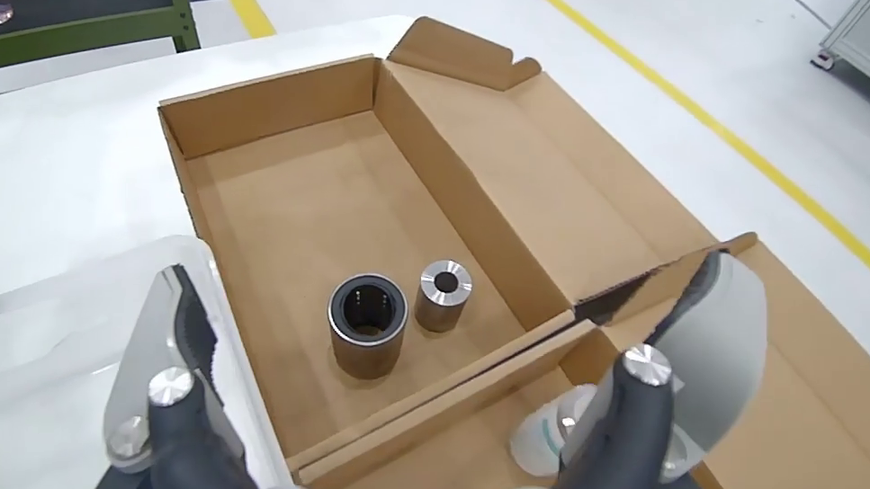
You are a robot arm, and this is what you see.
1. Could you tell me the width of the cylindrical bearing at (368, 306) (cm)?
Approximately 4.7 cm.
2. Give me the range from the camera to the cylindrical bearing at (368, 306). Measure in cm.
29.9 cm from the camera.
